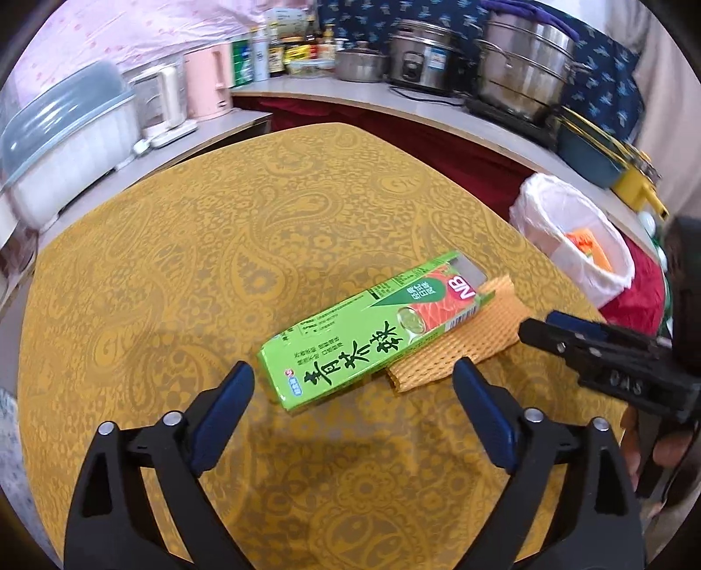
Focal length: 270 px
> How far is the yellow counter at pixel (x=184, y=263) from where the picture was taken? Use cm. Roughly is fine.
23 cm
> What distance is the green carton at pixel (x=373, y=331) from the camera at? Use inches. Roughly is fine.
7 in
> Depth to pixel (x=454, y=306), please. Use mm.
176 mm
